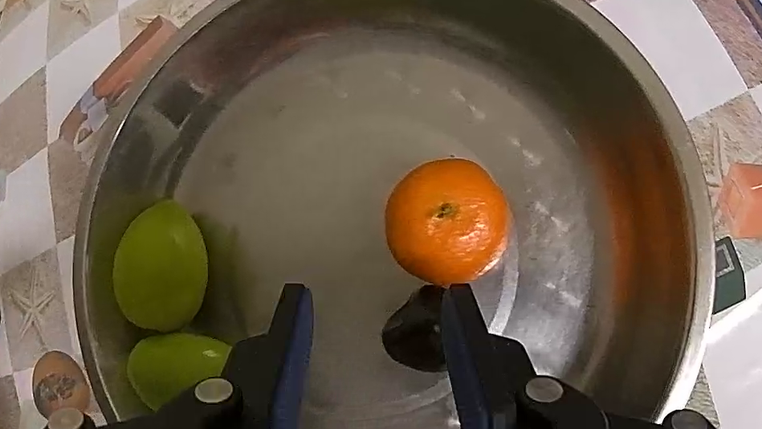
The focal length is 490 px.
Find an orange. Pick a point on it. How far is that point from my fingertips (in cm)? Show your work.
Where the fingertips would meet: at (376, 308), depth: about 12.9 cm
Orange: at (448, 213), depth: about 14.2 cm
Forward = object depth - fingertip depth = 14.2 - 12.9 = 1.3 cm
Right of the fingertips: about 2.1 cm
Down from the fingertips: about -2.5 cm
Total distance = sqrt(forward^2 + right^2 + down^2) = sqrt(1.3^2 + 2.1^2 + (-2.5)^2) = 3.5 cm
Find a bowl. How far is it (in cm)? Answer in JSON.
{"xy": [341, 71], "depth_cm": 20.1}
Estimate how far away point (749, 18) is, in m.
0.16
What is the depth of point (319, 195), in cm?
19.2
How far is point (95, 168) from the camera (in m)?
0.19
